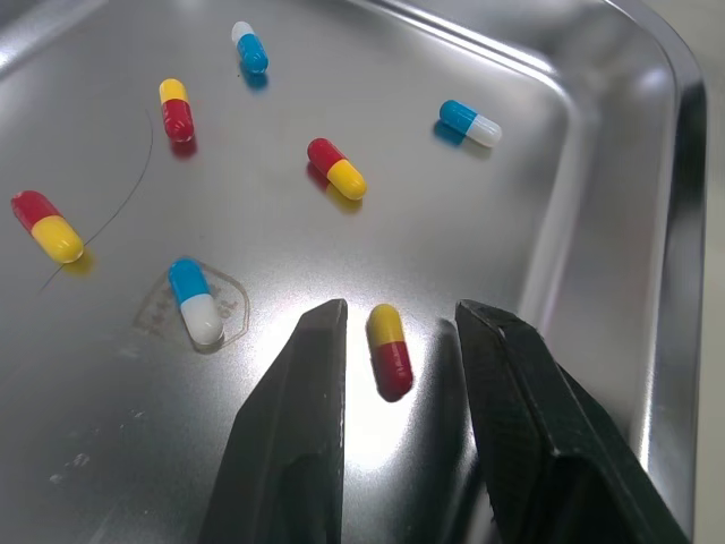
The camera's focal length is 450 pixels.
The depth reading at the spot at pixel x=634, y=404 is 3.2 inches.
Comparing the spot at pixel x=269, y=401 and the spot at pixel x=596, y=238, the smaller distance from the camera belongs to the spot at pixel x=269, y=401.
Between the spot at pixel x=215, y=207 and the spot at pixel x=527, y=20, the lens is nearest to the spot at pixel x=215, y=207.
